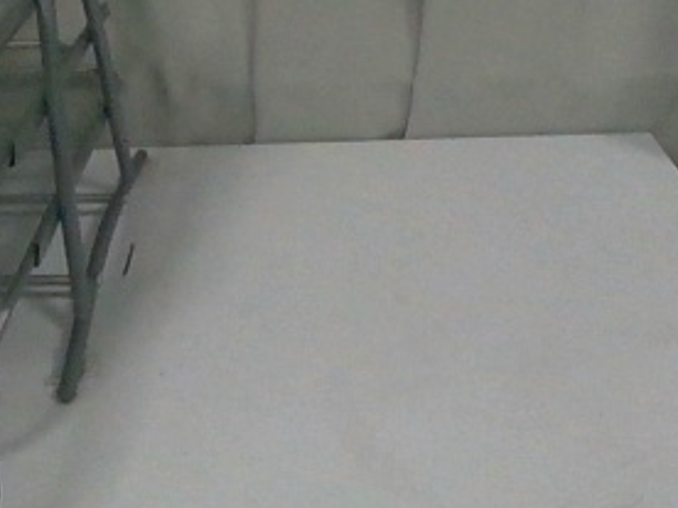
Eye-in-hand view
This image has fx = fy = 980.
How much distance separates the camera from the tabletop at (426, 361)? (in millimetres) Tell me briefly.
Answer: About 536mm from the camera.
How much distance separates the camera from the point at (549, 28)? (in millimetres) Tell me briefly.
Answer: About 706mm from the camera.
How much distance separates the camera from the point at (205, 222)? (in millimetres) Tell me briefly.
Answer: About 659mm from the camera.
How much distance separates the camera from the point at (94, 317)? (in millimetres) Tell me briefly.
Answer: About 565mm from the camera.
